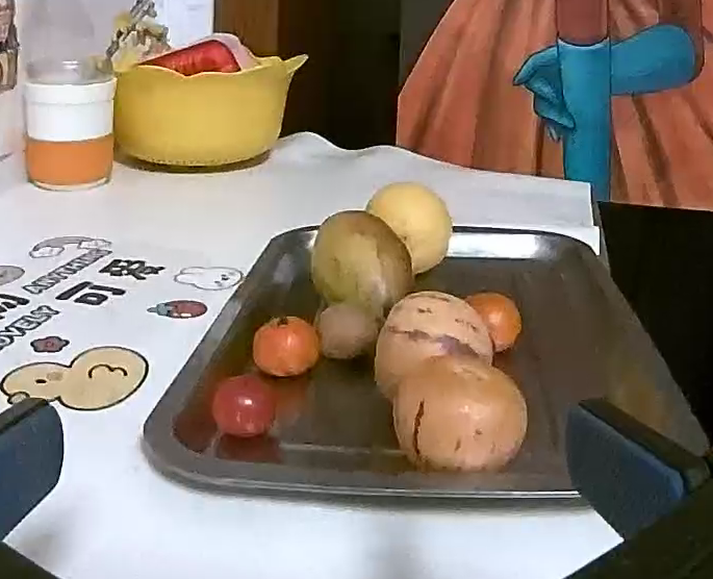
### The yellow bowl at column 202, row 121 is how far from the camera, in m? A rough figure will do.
About 0.68 meters

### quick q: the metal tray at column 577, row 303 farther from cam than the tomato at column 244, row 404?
Yes

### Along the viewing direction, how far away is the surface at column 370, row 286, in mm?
About 384 millimeters

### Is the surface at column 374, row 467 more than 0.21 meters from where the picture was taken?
Yes

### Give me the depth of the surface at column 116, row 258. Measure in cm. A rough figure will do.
About 48 centimeters

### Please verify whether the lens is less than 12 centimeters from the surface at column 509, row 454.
No

